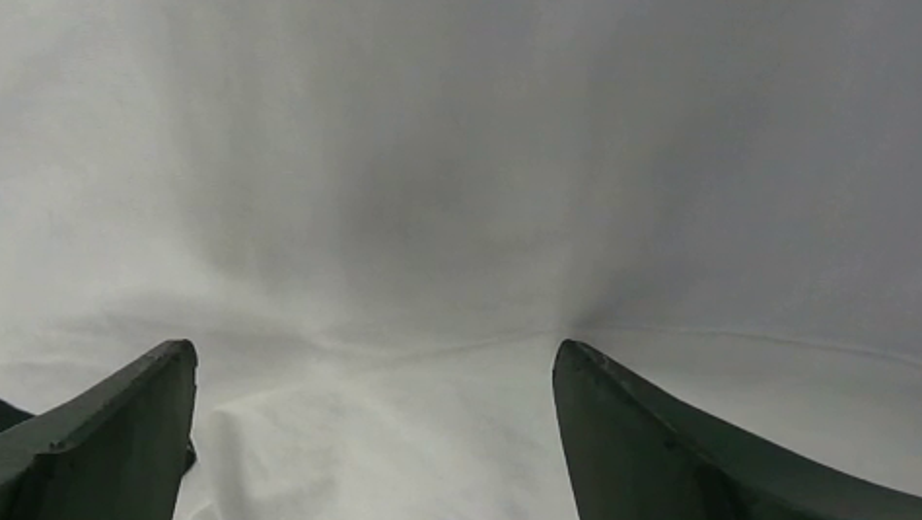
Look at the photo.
Along where the gripper points, the separation between its tips and the cloth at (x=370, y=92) is 35 mm.
